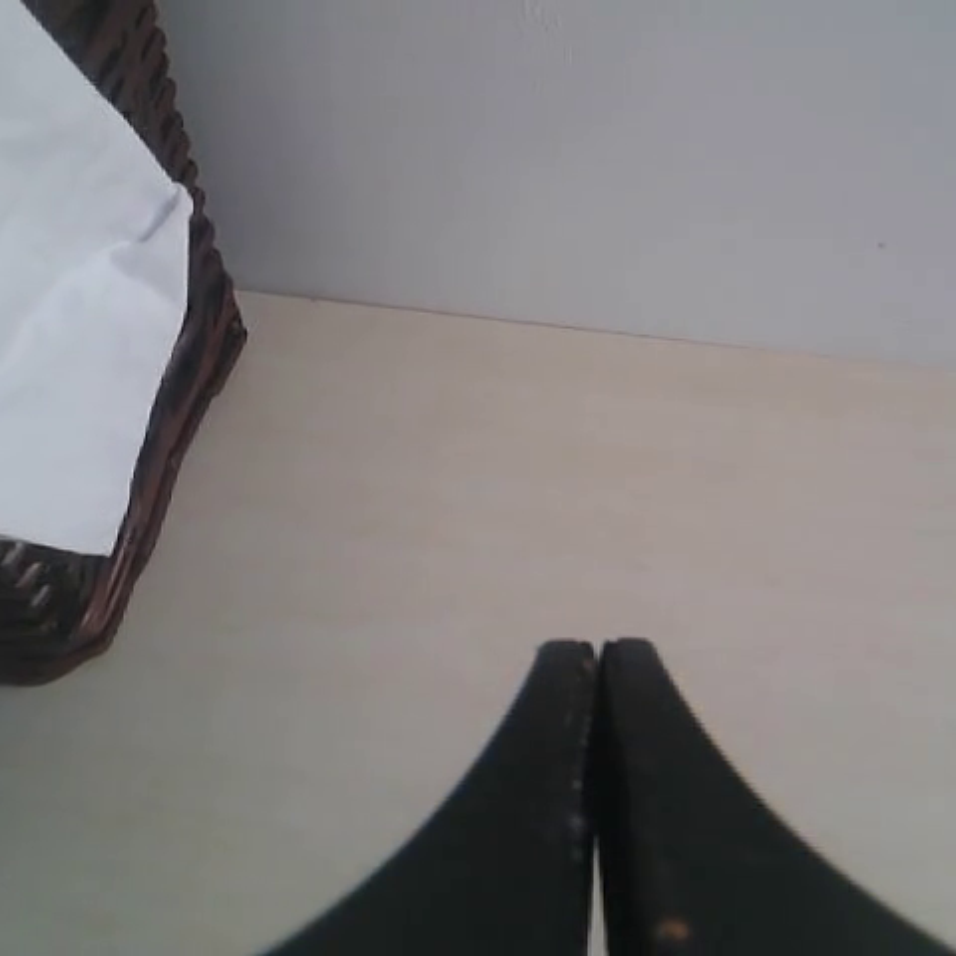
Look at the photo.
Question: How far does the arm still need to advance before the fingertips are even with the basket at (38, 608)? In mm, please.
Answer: 222mm or so.

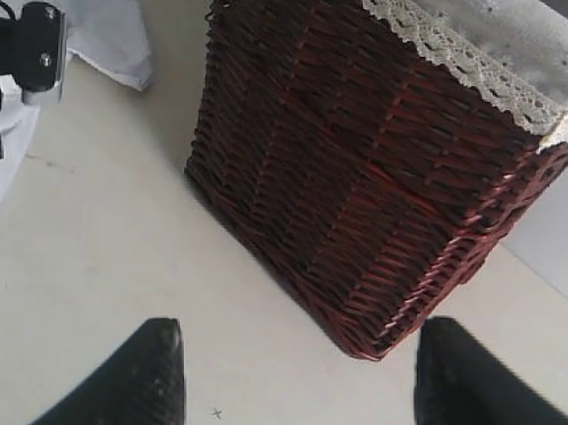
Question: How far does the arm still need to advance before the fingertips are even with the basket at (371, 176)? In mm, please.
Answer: 345mm or so.

